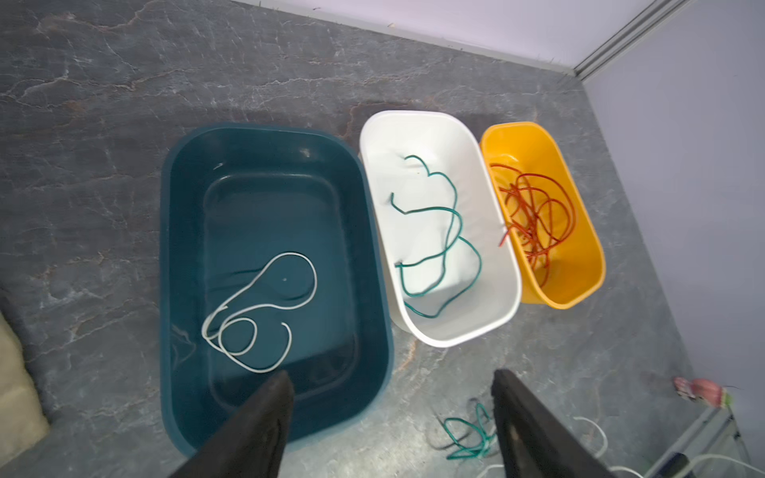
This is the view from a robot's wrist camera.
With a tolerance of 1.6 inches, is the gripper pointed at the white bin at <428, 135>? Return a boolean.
false
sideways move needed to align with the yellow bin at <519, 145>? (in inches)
8.7 inches right
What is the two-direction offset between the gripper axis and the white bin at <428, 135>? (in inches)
2.3 inches right; 1.5 inches up
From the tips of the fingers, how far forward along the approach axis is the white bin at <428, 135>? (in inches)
12.2 inches
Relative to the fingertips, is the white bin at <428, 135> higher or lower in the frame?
higher
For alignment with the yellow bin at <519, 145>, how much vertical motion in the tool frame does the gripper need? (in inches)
0.5 inches up
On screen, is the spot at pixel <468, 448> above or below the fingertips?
below
